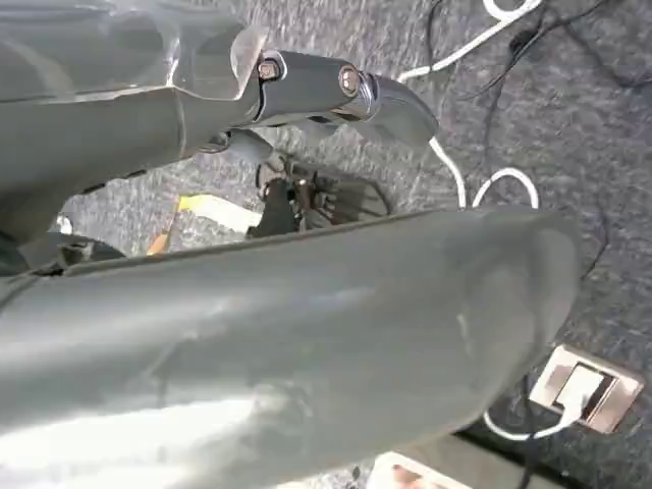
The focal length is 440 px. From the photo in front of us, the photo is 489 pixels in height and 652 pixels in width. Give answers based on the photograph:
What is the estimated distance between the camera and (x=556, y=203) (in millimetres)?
612

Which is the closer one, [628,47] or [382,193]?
[628,47]

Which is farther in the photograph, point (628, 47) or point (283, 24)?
point (283, 24)

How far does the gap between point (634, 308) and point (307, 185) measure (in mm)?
503

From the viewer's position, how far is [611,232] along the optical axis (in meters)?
0.59

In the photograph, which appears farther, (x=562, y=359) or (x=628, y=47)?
(x=562, y=359)

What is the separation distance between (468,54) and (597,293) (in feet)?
1.24

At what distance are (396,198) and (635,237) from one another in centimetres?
32.5

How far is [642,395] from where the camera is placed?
64.6 centimetres

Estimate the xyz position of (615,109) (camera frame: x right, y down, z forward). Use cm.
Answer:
(35.8, -16.7, 54.9)

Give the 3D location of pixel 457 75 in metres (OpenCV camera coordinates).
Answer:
(0.181, -0.232, 0.610)

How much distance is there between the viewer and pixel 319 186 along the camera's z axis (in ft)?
2.41

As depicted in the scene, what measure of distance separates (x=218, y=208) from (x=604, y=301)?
67.1 centimetres

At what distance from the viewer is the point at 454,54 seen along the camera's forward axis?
603mm

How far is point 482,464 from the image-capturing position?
0.73 metres

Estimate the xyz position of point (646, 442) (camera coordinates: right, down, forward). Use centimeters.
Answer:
(48.1, 29.8, 66.6)

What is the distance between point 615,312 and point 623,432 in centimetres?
20.3

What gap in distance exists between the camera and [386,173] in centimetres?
70.1

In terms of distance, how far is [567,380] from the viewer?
678mm

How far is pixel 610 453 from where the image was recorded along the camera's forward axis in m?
0.69

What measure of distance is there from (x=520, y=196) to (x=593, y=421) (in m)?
0.37
